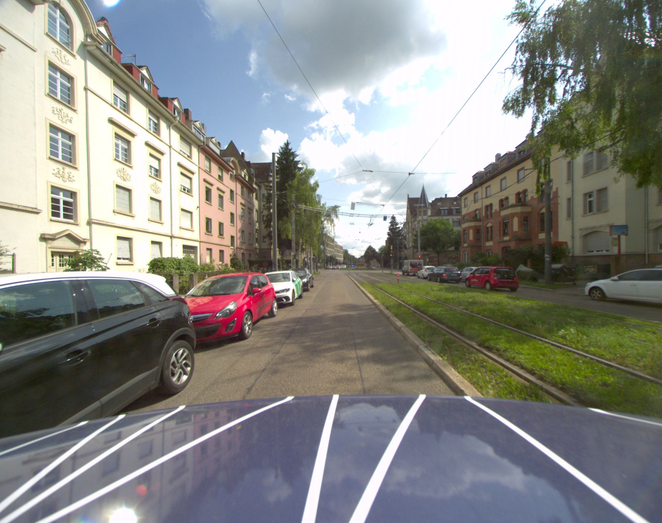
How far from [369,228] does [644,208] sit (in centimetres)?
2124

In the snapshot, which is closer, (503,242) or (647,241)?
(647,241)

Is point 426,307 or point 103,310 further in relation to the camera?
point 426,307

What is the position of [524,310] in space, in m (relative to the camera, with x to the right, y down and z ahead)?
(6.74, 1.70, 8.72)

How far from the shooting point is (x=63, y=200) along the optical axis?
43.8 feet

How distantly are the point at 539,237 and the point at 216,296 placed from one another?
116 feet

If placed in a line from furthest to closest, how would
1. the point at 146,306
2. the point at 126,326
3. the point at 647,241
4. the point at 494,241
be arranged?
the point at 494,241 → the point at 647,241 → the point at 146,306 → the point at 126,326

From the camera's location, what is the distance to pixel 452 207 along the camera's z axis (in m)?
75.7

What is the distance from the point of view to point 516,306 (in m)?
9.47

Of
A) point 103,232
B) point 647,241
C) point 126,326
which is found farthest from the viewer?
point 647,241

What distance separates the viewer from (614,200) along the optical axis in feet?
64.5

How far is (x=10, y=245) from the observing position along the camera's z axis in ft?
36.2

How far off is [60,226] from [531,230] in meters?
41.4

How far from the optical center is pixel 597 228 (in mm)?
20997

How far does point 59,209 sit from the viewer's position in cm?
1454

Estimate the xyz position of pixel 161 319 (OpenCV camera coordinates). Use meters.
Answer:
(-2.11, 0.72, 3.23)

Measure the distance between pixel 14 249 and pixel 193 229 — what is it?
13.5 metres

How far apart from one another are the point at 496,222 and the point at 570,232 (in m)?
14.4

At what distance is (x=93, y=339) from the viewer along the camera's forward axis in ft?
7.53

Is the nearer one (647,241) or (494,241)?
(647,241)

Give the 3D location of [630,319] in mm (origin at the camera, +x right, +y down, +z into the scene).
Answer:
(9337, 1812, 7726)

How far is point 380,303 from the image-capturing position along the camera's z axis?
10.6 meters

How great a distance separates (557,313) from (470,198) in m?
42.8
